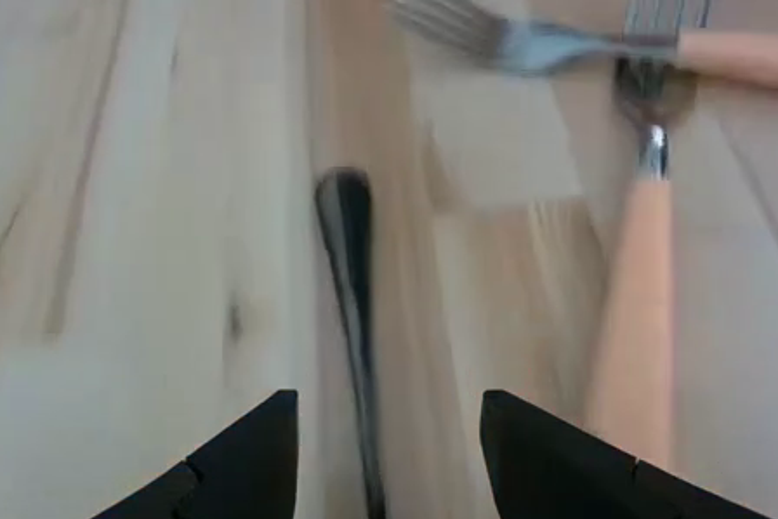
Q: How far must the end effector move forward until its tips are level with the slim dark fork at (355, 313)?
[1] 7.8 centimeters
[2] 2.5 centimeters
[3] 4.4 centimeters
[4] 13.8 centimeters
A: 3
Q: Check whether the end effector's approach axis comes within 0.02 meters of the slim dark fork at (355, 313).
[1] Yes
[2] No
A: 1
